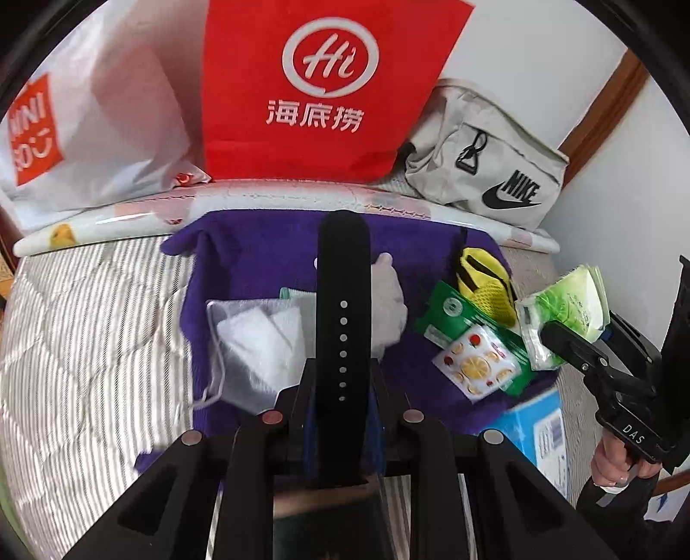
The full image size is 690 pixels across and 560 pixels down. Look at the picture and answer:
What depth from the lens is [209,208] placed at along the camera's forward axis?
0.20 meters

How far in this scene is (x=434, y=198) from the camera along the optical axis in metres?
0.32

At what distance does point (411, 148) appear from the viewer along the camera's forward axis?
0.987 ft

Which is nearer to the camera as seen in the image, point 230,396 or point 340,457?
point 340,457

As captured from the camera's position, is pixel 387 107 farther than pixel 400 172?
No

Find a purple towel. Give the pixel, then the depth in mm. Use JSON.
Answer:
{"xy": [268, 249], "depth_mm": 221}

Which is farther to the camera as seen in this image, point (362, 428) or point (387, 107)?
point (387, 107)

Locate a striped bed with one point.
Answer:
(86,327)

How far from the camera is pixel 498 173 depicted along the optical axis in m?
0.29

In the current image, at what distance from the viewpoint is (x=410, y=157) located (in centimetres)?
32.1

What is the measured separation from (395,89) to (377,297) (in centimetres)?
20.9

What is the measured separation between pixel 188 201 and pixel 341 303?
0.622 ft

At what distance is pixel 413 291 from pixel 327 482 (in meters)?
0.20

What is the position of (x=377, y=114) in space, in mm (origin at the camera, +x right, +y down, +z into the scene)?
(38, -191, 224)

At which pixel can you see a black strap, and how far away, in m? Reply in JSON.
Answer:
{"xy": [343, 310], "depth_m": 0.094}

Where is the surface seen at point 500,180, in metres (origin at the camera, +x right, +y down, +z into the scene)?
(0.221, -0.165, 0.292)

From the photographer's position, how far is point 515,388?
195 mm

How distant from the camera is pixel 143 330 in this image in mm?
172

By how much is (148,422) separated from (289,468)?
0.514 feet

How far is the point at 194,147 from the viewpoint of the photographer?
22.7 centimetres
